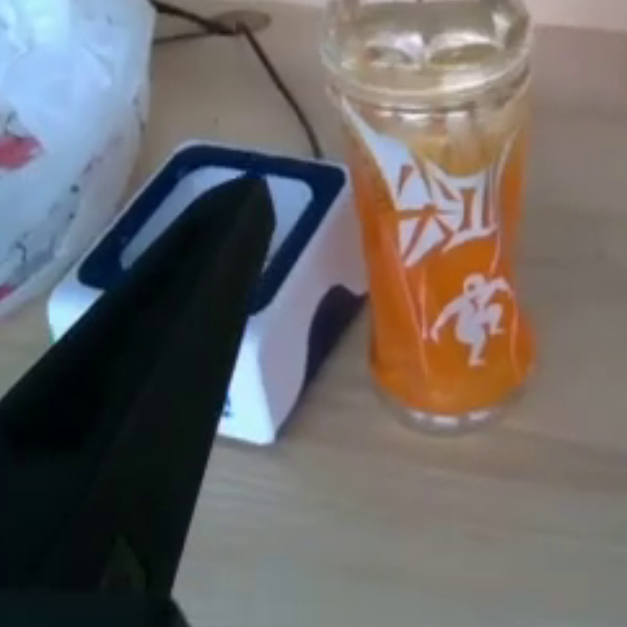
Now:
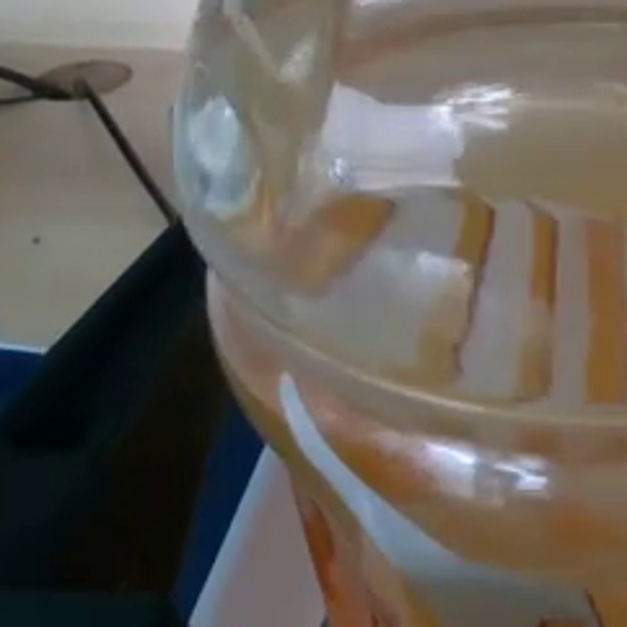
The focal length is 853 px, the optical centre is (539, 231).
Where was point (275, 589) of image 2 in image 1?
[344, 254]
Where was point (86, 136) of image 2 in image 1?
[243, 58]
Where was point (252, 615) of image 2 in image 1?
[333, 258]
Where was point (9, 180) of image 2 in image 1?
[198, 84]
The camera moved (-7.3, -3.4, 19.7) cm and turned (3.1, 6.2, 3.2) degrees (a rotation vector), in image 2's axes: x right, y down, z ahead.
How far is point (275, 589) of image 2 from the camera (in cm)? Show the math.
Match in image 1: (344, 254)
Lens distortion: small
Without the rotation = (344, 254) rotated by (-3.1, -6.2, -3.2) degrees = (246, 316)
Parallax in y = 316 − 589 = -273 px
Pixels from centre = 316 − 231 = 85 px
Depth = (focal length × move down − pixels from centre × move ahead) / parallax = (853 × (-3.4) − 85 × 19.7) / (-273) = (-2900.2 − 1674.5) / (-273) = -4574.7 / (-273) = 16.8 cm
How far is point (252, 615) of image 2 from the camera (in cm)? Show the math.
Match in image 1: (333, 258)
Lens distortion: small
Without the rotation = (333, 258) rotated by (-3.1, -6.2, -3.2) degrees = (235, 321)
Parallax in y = 321 − 615 = -294 px
Pixels from centre = 321 − 231 = 90 px
Depth = (focal length × move down − pixels from centre × move ahead) / parallax = (853 × (-3.4) − 90 × 19.7) / (-294) = (-2900.2 − 1773) / (-294) = -4673.2 / (-294) = 15.9 cm
